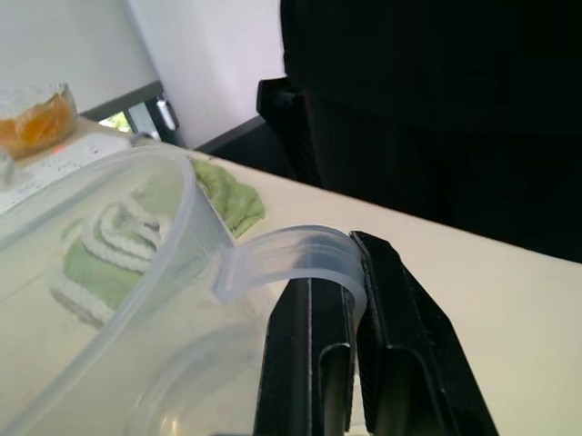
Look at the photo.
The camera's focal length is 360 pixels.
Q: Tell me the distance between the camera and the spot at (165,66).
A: 36.0 in
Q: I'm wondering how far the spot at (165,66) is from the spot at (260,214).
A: 30.6 in
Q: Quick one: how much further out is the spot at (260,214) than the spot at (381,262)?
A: 9.2 in
